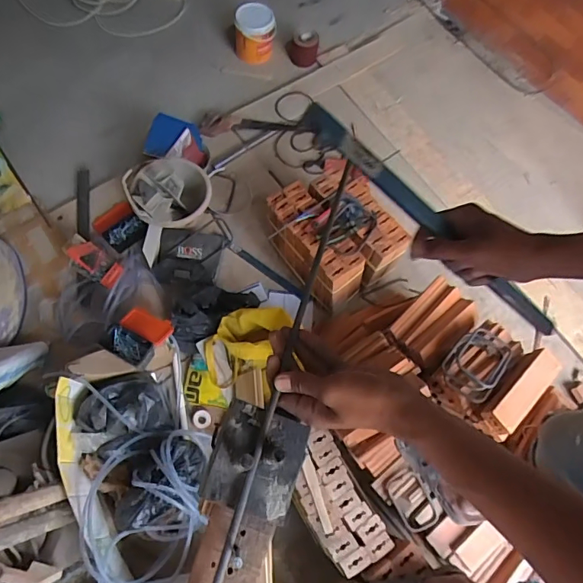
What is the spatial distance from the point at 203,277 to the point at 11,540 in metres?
0.821

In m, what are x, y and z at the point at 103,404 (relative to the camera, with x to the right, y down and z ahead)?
(-0.494, 0.296, 1.171)

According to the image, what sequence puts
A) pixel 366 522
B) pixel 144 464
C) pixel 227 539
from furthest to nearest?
pixel 144 464, pixel 366 522, pixel 227 539

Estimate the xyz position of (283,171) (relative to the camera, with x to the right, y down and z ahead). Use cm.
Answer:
(-3.5, -46.0, 176.7)

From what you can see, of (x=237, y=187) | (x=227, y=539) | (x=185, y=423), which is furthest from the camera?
(x=237, y=187)

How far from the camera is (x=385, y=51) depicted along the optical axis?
196.4cm

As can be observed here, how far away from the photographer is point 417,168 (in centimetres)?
176.1

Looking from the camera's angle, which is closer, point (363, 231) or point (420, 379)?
point (420, 379)

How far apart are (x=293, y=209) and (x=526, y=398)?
0.778 meters

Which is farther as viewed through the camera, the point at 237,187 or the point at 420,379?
the point at 237,187

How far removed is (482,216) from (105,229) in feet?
4.418

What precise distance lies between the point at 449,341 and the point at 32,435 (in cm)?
112.6

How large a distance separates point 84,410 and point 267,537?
0.914 metres

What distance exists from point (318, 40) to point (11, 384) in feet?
5.530

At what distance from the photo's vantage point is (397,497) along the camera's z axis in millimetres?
1139

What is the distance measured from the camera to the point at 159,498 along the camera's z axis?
104.3 cm

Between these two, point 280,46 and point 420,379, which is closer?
point 420,379

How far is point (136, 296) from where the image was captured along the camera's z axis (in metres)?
1.478

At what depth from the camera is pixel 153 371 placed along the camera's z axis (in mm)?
1350

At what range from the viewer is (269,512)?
0.408m

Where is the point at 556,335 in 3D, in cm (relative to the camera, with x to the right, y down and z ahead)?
(83.6, 14.1, 151.4)

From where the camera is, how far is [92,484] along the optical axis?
1.097 meters

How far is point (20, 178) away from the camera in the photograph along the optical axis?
1.539 metres
